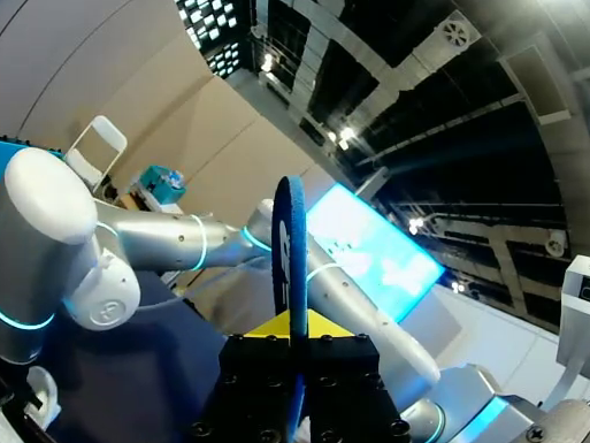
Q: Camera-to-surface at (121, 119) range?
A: 1.84 m.
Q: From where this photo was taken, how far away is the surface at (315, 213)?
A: 1.83 m.
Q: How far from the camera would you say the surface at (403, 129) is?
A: 5.37 m.
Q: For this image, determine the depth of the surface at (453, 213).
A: 5.91 m.
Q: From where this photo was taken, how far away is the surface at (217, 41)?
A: 5.70 m.
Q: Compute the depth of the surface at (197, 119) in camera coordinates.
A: 2.25 m.
